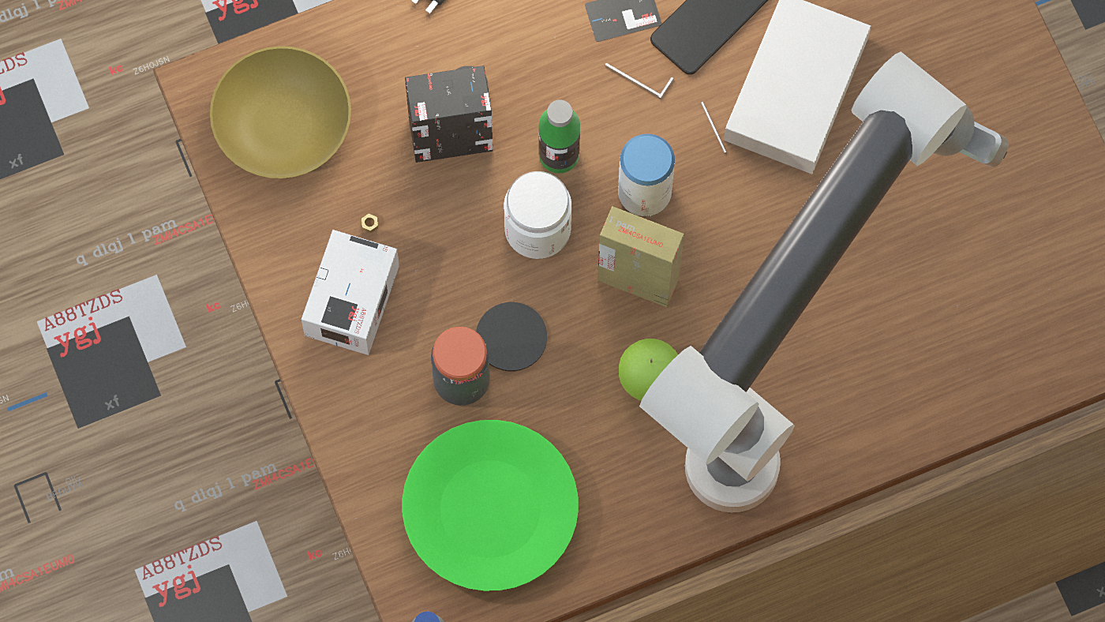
Q1. At what distance from the camera does the hex key at (640, 84) appear?
A1. 446 cm

Q2. I'd like the distance from the camera to the spot at pixel (699, 430).
A2. 376 cm

Q3. In three-dimensional space, how far apart are the box at (639, 256) and the hex key at (640, 84)?
A3. 31 cm

Q4. I want to know how far the box at (639, 256) is from the camera.
A4. 424 cm

Q5. distance camera the spot at pixel (623, 341)
A5. 436 cm

Q6. depth from camera for the nut at (372, 227)
A6. 440 cm

Q7. distance from camera to the spot at pixel (879, 273)?
A7. 439 cm

